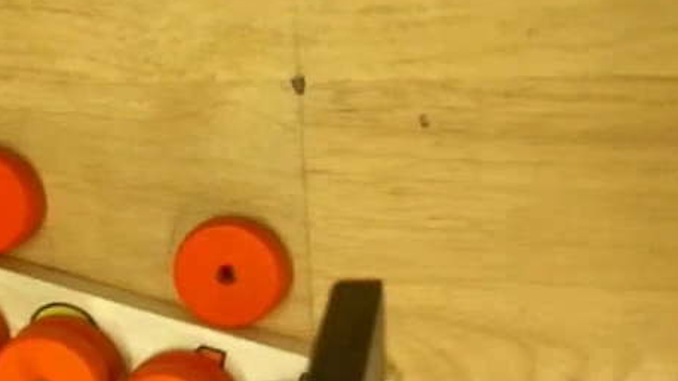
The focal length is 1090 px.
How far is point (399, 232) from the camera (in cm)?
36.2
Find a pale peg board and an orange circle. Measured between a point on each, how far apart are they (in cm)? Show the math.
Pale peg board: pixel (25, 286), depth ≈ 36.6 cm
Orange circle: pixel (229, 261), depth ≈ 35.6 cm
Difference in the image plane ≈ 7.1 cm
Depth difference = 36.6 − 35.6 = 1.0 cm
Total distance = √(difference in the image plane² + depth difference²) = √(7.1² + 1.0²) = 7.2 cm
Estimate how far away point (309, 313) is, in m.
0.371
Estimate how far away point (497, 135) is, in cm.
35.1
